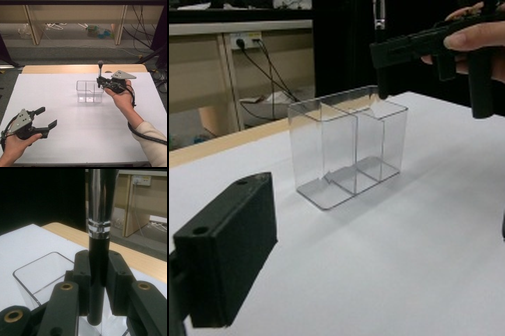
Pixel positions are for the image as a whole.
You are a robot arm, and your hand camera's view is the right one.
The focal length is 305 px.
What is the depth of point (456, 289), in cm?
24.5
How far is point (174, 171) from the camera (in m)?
0.383
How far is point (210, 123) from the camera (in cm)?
199.9
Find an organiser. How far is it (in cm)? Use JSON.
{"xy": [350, 143], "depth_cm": 30.5}
